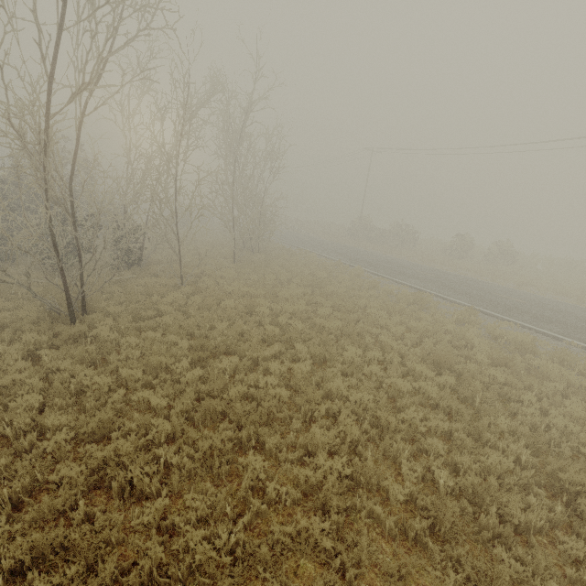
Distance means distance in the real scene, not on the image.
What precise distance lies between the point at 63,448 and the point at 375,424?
6193mm

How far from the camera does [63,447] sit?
5289 millimetres

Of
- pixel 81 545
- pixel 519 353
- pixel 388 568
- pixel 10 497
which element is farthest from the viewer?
pixel 519 353

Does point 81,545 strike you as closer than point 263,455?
Yes

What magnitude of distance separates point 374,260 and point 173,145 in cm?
1739

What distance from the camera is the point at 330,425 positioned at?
252 inches

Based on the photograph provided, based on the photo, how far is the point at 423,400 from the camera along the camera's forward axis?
771 cm

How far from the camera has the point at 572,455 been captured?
6.49 meters

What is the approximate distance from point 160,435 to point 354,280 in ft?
46.7

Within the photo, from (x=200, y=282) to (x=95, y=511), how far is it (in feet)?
40.2

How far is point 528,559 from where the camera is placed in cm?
416

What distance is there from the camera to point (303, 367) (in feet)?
26.5

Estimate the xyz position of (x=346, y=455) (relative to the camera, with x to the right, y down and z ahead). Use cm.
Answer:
(95, 287, 517)

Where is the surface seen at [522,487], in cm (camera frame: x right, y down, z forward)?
(430, 365, 549)

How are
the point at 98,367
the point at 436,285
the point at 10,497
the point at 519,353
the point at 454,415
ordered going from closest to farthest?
the point at 10,497 → the point at 454,415 → the point at 98,367 → the point at 519,353 → the point at 436,285

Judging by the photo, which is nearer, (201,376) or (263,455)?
(263,455)

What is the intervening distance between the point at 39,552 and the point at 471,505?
6.64m

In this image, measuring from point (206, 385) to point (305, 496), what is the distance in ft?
11.8

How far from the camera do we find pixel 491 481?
195 inches

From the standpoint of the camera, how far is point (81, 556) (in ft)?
12.5

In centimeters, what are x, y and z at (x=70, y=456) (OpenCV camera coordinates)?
(-400, 293, 525)

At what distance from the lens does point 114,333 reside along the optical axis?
9.23 metres

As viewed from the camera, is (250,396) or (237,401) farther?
(250,396)
